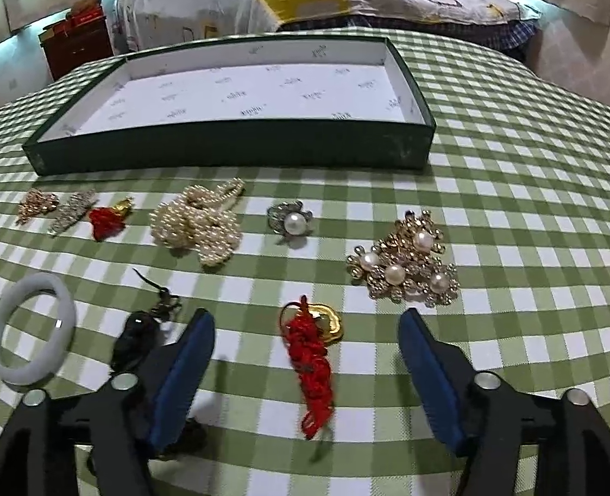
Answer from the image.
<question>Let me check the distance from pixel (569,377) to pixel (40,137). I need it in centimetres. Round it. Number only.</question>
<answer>42</answer>
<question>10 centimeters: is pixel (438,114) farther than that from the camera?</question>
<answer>yes</answer>
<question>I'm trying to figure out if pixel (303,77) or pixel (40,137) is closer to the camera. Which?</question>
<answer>pixel (40,137)</answer>
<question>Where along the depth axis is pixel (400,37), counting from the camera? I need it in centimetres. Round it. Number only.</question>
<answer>48</answer>
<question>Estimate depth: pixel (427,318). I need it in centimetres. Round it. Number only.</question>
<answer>14</answer>
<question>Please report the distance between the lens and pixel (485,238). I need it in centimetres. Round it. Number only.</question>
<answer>17</answer>
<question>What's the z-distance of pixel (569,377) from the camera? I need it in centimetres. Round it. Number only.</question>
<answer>11</answer>
